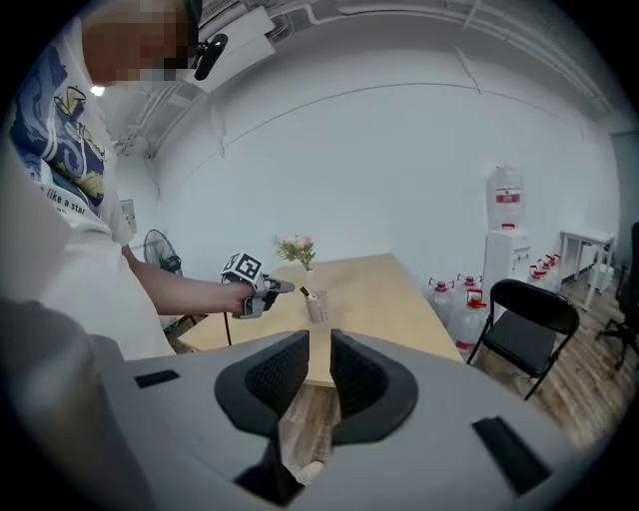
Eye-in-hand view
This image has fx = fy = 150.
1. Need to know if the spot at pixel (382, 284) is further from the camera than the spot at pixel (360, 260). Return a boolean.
false
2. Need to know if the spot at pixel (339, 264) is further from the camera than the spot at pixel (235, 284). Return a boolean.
true
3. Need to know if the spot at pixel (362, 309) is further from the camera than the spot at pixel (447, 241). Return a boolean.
false
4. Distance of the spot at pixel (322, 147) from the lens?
about 42.0 inches
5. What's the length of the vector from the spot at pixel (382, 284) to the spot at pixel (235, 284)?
about 24.3 inches
